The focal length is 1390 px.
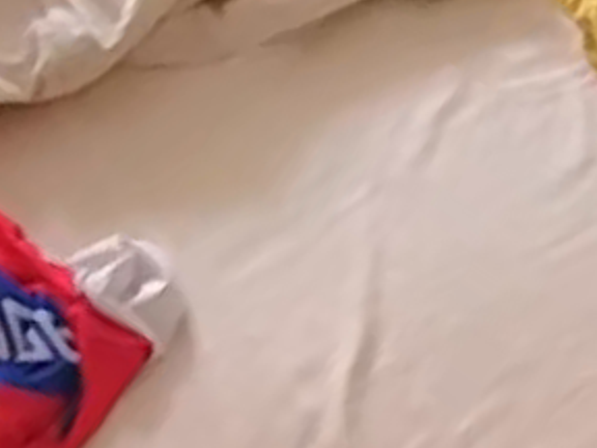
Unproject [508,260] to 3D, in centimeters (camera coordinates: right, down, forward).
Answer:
(15.6, 2.7, 102.5)

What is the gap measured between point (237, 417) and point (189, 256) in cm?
13.1

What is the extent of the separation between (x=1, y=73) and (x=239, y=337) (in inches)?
11.22

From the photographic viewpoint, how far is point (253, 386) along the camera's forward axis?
97.1cm

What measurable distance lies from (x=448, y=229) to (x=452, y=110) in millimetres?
112

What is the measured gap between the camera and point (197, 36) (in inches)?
44.02

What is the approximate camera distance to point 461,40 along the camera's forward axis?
44.61 inches

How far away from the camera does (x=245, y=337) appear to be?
0.992 metres

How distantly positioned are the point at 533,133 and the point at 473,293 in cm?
15.6

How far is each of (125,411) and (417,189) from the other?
27.6 cm

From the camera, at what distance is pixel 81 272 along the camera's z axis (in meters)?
0.999

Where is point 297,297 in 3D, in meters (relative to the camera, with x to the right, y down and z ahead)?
(-0.001, 0.053, 1.007)

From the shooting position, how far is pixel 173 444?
953 millimetres

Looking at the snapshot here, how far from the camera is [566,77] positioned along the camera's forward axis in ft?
3.641

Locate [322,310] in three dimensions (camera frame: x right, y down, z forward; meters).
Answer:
(0.017, 0.062, 1.002)

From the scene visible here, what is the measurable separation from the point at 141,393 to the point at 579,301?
318 mm

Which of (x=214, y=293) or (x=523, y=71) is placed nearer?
(x=214, y=293)

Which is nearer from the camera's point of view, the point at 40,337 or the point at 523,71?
the point at 40,337

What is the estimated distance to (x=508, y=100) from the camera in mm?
1106

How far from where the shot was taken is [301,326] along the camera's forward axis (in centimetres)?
99.5
